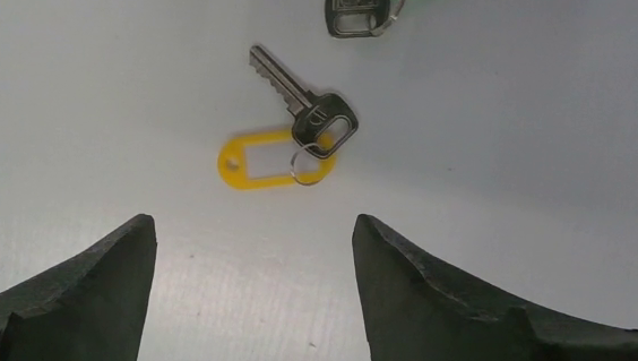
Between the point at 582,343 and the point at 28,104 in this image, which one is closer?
the point at 582,343

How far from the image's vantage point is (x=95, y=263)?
9.7 cm

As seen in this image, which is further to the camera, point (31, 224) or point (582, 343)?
point (31, 224)

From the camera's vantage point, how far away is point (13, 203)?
210 mm

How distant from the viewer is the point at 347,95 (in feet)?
0.638

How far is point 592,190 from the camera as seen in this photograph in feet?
0.650

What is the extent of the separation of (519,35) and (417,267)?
0.120m

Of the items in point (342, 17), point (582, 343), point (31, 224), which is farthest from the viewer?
point (31, 224)

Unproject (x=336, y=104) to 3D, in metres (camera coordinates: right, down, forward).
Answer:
(0.006, -0.030, 0.194)

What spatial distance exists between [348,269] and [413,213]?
0.036 m

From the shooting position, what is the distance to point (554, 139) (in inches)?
7.66

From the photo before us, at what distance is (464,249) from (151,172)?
13.4 centimetres

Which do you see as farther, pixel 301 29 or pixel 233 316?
pixel 233 316

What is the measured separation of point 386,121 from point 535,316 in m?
0.118

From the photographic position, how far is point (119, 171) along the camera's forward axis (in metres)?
0.205

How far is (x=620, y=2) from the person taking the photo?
0.185 metres

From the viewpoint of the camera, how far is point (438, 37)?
7.44 inches

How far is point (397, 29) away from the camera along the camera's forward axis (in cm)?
18.9

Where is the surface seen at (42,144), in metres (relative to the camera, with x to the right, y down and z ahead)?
(-0.124, -0.016, 0.204)

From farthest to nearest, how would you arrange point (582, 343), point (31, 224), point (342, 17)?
point (31, 224), point (342, 17), point (582, 343)

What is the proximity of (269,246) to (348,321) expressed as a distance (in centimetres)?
4.7

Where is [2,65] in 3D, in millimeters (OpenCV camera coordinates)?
(-139, -51, 197)

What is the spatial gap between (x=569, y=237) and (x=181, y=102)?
0.163 m
